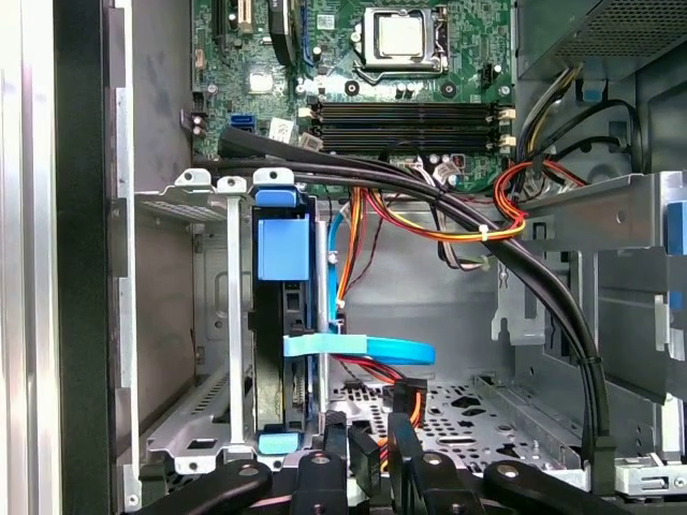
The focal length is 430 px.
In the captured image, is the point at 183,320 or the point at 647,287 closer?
the point at 647,287

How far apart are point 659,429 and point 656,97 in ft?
0.86

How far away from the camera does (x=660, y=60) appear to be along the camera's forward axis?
319 mm

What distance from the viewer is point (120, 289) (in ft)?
0.56

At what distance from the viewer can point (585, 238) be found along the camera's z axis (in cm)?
24.0

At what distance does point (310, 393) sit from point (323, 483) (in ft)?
0.32

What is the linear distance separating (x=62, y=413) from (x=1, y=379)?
0.772ft

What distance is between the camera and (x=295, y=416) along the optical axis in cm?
18.7

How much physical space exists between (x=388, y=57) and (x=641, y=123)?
0.21 m

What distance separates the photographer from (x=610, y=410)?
0.22 m

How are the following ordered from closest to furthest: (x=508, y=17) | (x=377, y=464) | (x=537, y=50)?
(x=377, y=464) < (x=537, y=50) < (x=508, y=17)

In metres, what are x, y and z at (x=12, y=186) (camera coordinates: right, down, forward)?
(-0.261, -0.060, 0.330)

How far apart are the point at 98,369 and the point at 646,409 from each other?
24.0 centimetres

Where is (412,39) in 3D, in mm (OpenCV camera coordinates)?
(53, -171, 322)

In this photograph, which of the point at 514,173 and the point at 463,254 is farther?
the point at 463,254

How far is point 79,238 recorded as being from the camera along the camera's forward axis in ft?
0.53

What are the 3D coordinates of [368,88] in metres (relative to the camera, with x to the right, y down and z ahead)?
(0.019, -0.134, 0.326)

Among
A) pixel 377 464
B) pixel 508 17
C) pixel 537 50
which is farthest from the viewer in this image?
pixel 508 17

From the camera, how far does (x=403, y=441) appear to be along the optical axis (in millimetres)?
124

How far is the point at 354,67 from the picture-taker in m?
0.32

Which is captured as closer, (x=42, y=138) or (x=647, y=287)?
(x=647, y=287)

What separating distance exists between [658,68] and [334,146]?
255mm

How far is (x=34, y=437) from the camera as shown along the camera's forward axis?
0.33 m
